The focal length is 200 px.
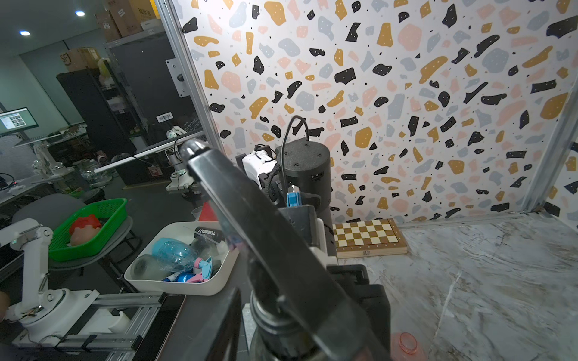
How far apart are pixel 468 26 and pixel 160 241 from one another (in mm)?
1106

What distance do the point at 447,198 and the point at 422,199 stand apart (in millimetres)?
82

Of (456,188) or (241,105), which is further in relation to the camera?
(456,188)

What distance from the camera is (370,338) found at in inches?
2.49

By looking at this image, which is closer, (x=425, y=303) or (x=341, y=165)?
(x=425, y=303)

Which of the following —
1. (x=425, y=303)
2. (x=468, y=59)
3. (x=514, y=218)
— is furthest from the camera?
(x=514, y=218)

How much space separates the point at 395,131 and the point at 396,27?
0.854 feet

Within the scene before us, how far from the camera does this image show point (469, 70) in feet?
1.78

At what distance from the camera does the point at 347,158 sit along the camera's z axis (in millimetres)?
690

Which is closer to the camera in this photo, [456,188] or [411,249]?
[411,249]

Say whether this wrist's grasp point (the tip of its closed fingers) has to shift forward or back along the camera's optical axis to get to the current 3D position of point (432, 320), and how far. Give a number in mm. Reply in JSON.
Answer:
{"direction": "forward", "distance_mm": 371}

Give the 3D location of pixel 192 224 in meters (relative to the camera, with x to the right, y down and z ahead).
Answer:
(-0.379, 0.171, 0.827)

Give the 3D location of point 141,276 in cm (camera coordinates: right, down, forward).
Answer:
(-49.9, 31.4, 70.5)

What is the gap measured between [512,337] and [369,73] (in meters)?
0.65

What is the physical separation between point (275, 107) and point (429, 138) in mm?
493

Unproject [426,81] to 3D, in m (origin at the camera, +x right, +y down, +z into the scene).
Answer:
(0.397, -0.256, 0.566)

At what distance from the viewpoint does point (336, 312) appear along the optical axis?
0.06 m

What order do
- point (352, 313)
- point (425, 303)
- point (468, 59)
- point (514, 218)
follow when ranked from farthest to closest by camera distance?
point (514, 218) > point (468, 59) > point (425, 303) > point (352, 313)

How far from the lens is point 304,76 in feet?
1.93

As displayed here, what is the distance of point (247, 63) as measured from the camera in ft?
1.91

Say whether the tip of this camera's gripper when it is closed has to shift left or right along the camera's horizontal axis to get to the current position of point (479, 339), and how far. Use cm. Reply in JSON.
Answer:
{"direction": "right", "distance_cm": 40.8}

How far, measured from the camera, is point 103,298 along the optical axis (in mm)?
686

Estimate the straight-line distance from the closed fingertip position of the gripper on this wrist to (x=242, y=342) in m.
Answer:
0.54

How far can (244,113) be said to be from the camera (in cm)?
64.6

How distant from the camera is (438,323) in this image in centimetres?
46.0

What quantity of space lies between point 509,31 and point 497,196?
47.5 cm

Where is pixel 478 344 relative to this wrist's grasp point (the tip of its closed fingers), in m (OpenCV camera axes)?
(0.399, 0.268, 0.322)
